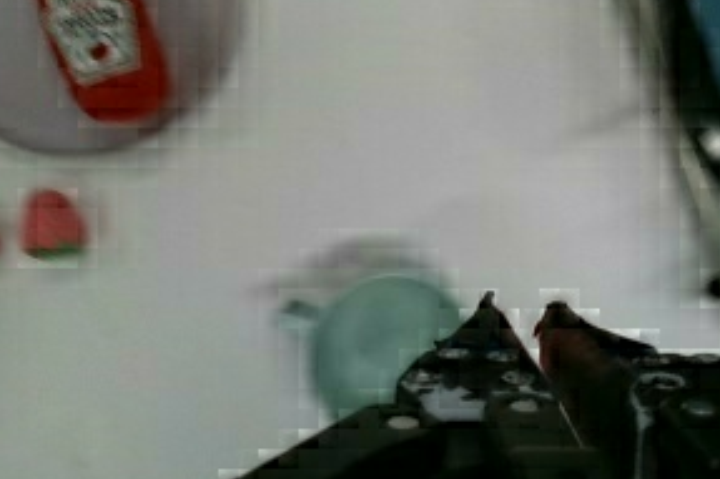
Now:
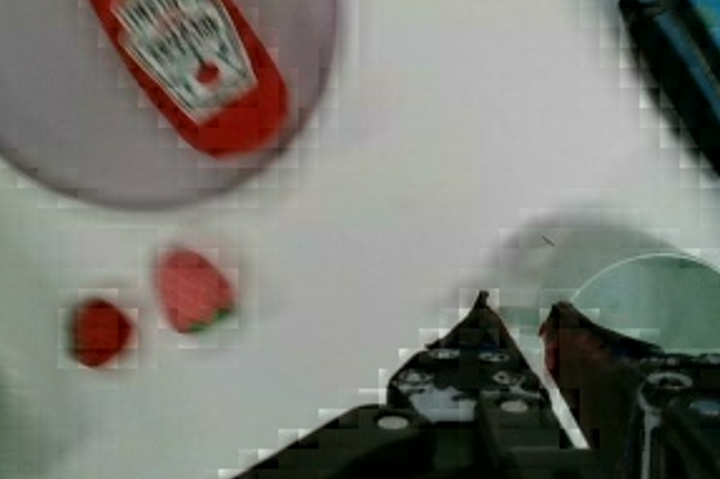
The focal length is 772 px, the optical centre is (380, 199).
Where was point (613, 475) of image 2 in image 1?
on the gripper
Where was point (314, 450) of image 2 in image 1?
on the gripper
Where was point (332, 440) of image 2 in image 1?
on the gripper
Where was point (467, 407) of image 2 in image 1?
on the gripper
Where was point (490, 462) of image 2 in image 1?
on the gripper
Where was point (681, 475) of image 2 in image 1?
on the gripper
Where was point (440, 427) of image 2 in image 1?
on the gripper
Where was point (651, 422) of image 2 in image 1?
on the gripper
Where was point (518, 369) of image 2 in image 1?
on the gripper
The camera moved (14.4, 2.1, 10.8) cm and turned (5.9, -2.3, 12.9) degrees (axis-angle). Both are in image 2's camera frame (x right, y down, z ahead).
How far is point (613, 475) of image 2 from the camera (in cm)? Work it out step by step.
Same point in image 1: it moves with the camera, so can't triangulate
Depth by eye: about 8.5 cm
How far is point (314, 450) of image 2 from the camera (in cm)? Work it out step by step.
Same point in image 1: it moves with the camera, so can't triangulate
Depth by eye: about 9.8 cm
